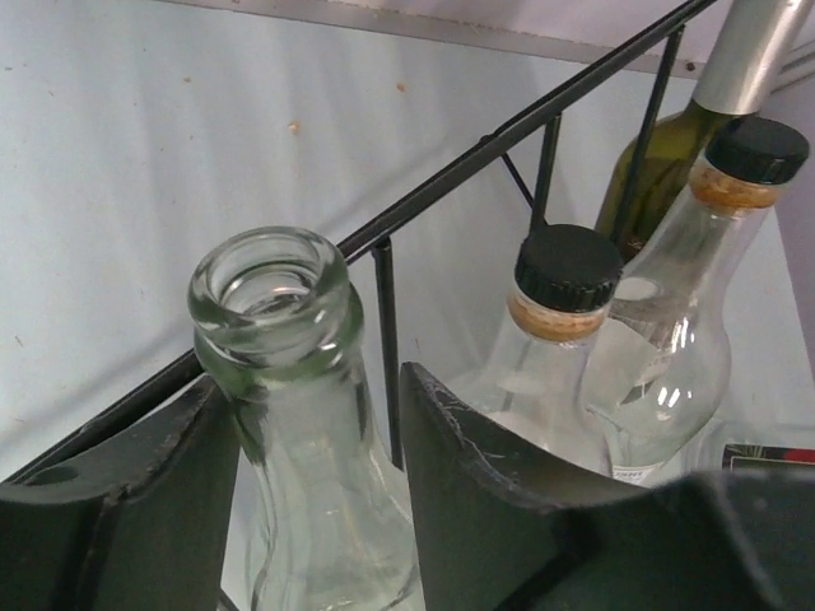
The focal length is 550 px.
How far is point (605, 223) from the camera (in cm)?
30.3
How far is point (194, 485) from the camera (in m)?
0.09
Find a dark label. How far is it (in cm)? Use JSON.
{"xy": [743, 457], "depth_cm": 43.0}
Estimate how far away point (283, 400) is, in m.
0.11
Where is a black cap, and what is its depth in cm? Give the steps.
Position in the image: (569, 264)
Endpoints: (519, 254), (616, 282)
Apparent span = √((616 − 519)² + (282 − 254)²) = 101 px
Physical span ≈ 2.6 cm
Depth = focal length × physical span / apparent span = 550 × 2.6 / 101 = 14.2 cm
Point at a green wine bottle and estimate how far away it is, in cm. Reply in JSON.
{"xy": [762, 26], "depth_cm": 22.1}
